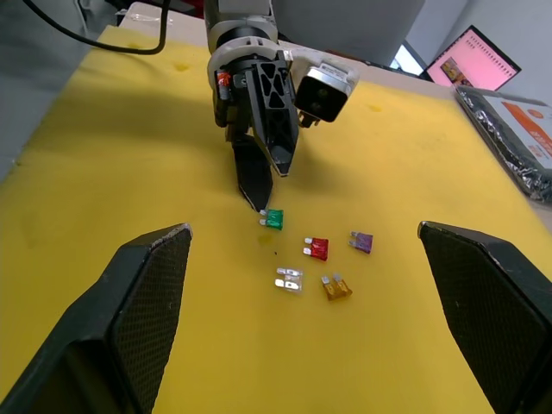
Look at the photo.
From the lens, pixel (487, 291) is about 0.071 m away.
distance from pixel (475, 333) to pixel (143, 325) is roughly 0.072 m
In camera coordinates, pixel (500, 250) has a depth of 0.073 m.
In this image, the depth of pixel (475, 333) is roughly 0.075 m.
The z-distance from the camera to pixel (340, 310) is 0.240 m.
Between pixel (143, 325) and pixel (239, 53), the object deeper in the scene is pixel (239, 53).
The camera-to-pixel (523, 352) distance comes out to 0.062 m.
